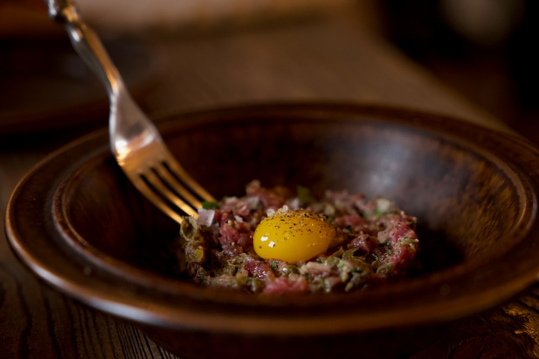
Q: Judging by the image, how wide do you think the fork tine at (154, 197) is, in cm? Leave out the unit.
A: 0.4
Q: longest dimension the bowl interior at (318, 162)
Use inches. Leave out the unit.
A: 7.9
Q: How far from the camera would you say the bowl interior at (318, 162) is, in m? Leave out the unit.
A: 0.348
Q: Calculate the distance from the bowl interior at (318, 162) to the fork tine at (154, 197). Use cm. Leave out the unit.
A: 7.9
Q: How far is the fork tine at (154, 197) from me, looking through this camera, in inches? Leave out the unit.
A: 12.7
